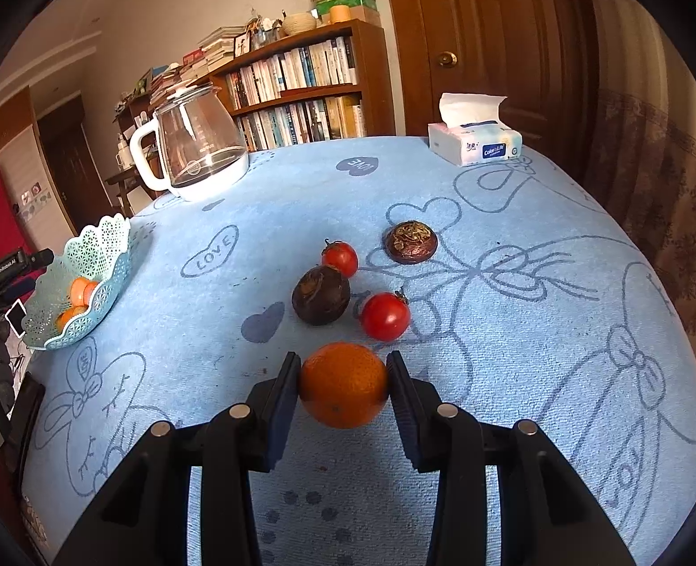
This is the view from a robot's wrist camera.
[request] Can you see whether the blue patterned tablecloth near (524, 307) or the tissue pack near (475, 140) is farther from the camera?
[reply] tissue pack
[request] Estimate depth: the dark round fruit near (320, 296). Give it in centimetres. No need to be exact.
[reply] 17
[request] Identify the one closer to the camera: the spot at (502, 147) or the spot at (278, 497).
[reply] spot at (278, 497)
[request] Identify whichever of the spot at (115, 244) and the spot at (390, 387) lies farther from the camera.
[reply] spot at (115, 244)
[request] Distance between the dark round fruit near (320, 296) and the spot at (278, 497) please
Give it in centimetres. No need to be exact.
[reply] 12
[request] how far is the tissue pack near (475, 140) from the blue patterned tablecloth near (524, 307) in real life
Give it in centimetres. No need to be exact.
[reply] 27
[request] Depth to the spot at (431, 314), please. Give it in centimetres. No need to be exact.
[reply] 17
